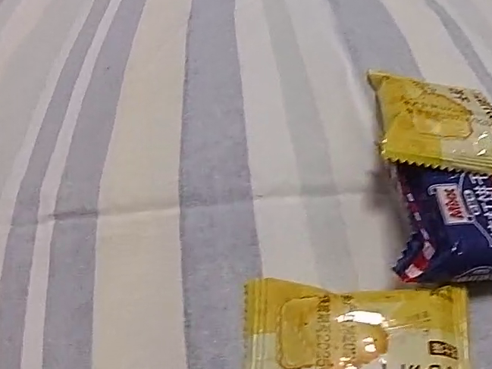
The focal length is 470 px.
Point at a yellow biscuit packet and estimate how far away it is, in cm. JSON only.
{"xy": [335, 366], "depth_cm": 13.2}
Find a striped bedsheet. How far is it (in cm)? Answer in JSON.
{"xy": [45, 167], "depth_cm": 17.6}
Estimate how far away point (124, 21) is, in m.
0.24
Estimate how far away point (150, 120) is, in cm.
19.2
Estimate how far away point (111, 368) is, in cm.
13.6
